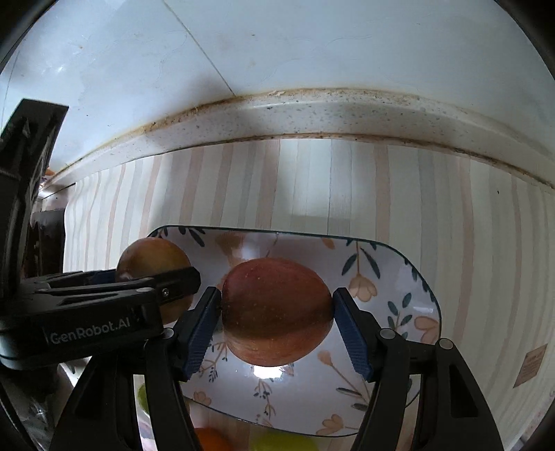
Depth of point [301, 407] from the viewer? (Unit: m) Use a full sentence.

Relative to the camera, point [301, 407] sits at a depth of 0.133 m.

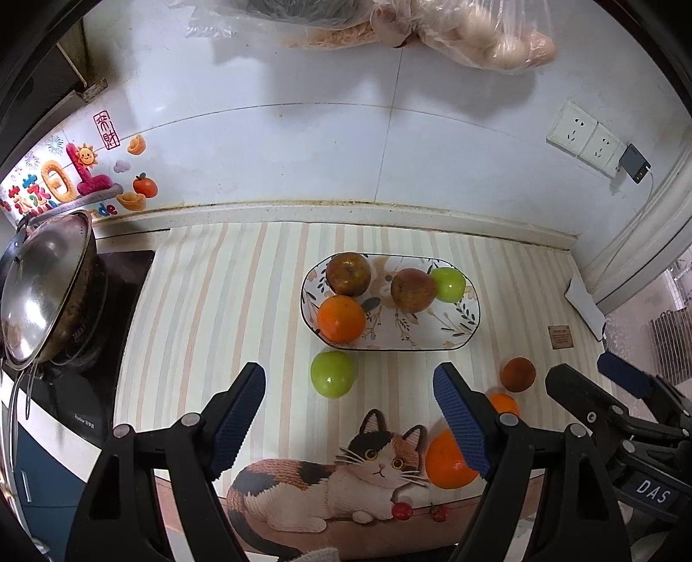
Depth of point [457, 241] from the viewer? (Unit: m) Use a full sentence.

Relative to the camera, point [457, 241] sits at a depth of 0.489 m.

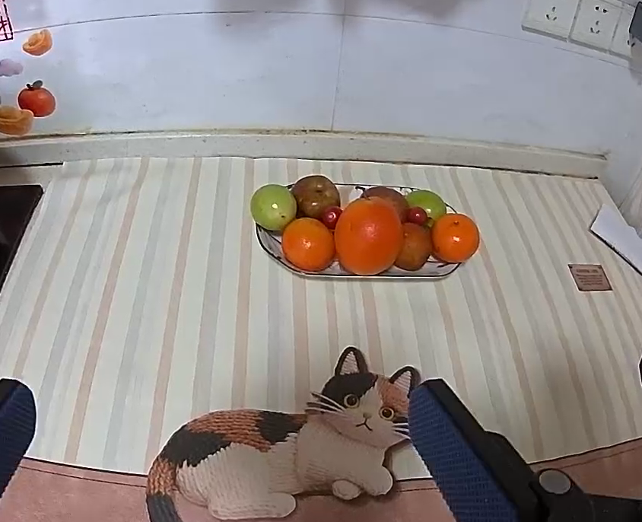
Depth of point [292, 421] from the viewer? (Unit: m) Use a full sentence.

Relative to the camera, point [292, 421] sits at a depth of 0.445 m.

